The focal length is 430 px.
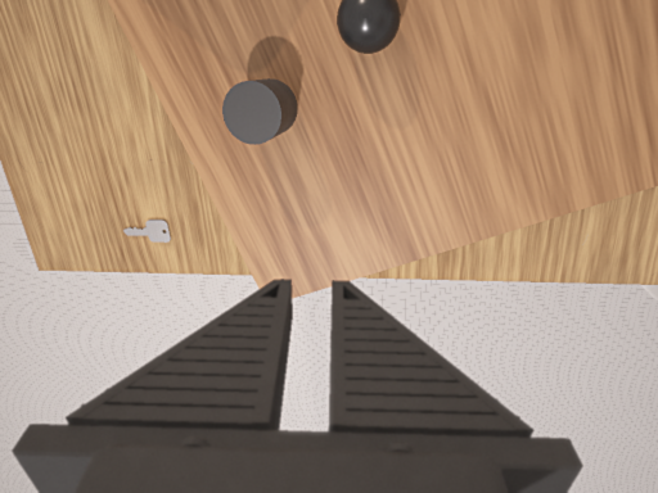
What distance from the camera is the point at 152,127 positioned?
0.369m

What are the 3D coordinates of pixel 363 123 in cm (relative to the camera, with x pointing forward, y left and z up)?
(33.8, -2.7, 9.6)

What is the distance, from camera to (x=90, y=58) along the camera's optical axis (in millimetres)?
355

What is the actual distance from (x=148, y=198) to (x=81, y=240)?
93 mm

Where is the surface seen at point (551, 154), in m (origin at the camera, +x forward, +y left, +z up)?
(0.323, -0.167, 0.069)

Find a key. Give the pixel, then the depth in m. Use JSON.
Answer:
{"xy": [152, 231], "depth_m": 0.406}

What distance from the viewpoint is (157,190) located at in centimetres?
39.2

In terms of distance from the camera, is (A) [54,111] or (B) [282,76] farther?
(A) [54,111]

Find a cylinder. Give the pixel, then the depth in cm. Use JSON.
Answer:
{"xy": [258, 109], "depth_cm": 30.0}

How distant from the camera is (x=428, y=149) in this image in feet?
1.106

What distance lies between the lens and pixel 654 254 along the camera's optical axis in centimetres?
33.9

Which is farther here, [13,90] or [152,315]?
[152,315]

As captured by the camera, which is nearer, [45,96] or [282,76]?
[282,76]

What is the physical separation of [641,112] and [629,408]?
3.598 feet

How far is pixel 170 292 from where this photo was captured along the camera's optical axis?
120.9cm

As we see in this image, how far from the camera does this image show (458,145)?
332mm

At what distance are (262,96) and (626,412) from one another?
49.81 inches

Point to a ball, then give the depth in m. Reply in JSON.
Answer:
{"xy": [368, 23], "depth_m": 0.273}

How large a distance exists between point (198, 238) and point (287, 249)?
0.086 meters

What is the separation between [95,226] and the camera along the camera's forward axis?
418 mm
